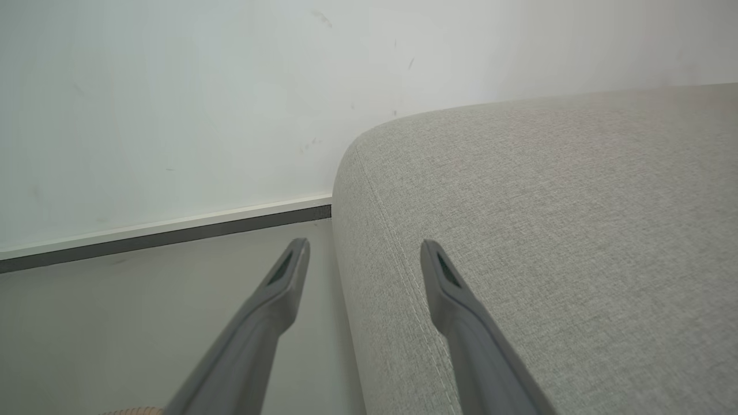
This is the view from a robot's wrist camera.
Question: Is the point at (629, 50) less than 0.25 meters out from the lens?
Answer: no

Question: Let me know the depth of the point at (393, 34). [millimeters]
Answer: 496 millimeters

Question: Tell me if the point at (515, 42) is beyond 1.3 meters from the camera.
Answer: no

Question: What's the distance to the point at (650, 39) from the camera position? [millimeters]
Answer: 582 millimeters

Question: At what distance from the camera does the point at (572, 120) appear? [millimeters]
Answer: 281 millimeters

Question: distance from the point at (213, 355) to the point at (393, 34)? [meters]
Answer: 0.582 meters

